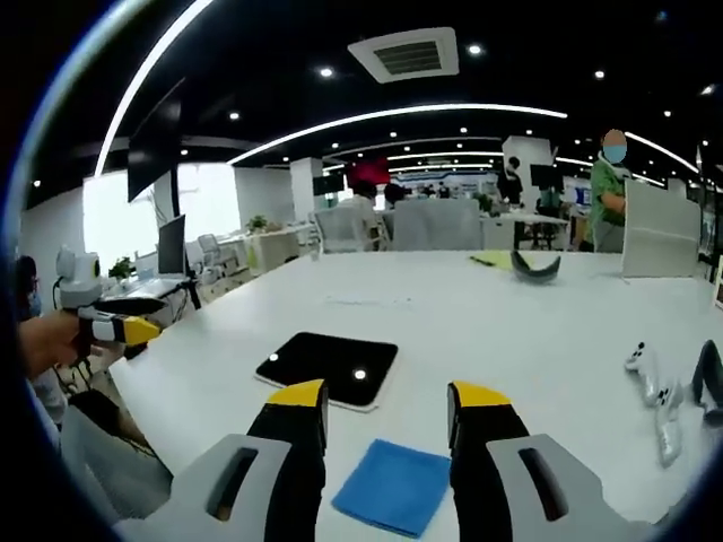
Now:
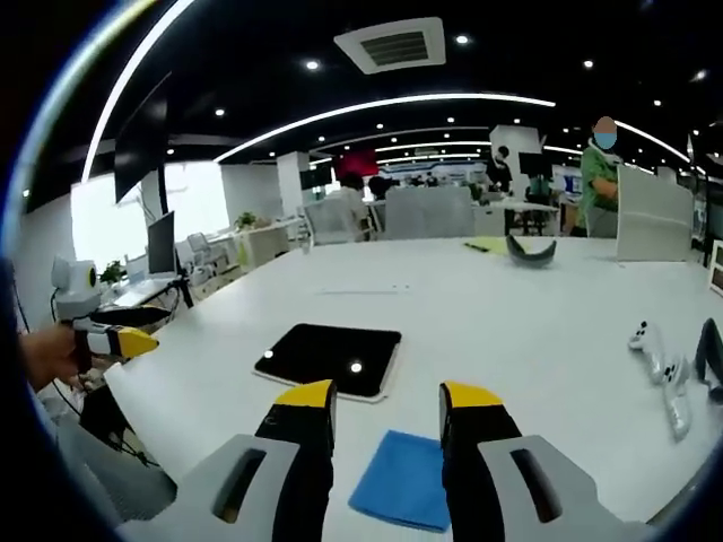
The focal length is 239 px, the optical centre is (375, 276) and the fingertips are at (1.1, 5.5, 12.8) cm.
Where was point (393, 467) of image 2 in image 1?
[378, 474]
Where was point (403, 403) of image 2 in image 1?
[394, 414]
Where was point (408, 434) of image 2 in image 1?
[394, 443]
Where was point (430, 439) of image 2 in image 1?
[416, 450]
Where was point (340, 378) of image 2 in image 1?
[335, 384]
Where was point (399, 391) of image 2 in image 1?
[390, 402]
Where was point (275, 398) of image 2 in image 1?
[267, 397]
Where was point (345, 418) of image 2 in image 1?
[336, 425]
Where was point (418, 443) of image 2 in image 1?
[403, 452]
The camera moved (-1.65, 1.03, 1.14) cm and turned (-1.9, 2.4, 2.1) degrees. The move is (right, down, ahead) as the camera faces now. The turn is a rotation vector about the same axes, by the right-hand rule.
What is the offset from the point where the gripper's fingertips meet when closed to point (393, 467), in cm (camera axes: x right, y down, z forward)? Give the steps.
In image 1: (378, 474)
Lens distortion: too large to triangulate
Estimated depth ~ 18.2 cm
Right of the camera ~ 1.7 cm
Down from the camera ~ 19.2 cm
Offset = (right, down, depth) - fingertips = (1.7, 19.2, 18.2) - (1.1, 5.5, 12.8) = (0.6, 13.7, 5.4) cm
Between the fingers? no
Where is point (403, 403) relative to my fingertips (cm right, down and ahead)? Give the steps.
In image 1: (394, 414)
Lens distortion: large, but it mostly cancels out here
With the camera's turn undone = (394, 414) rotated by (1.9, -2.4, -2.1) degrees = (388, 403)
Disparity in x = 388 - 403 = -15 px
Pixels from centre = 388 - 375 = 13 px
Depth = (focal length * move right - pixels from centre * move ahead) / disparity = (239 * (-1.65) - 13 * 1.14) / (-15) = (-394.35 - 14.82) / (-15) = -409.17 / (-15) = 27.3 cm
Right of the camera ~ 3.6 cm
Down from the camera ~ 16.2 cm
Offset = (right, down, depth) - fingertips = (3.6, 16.2, 27.3) - (1.1, 5.5, 12.8) = (2.5, 10.7, 14.5) cm
Between the fingers? no
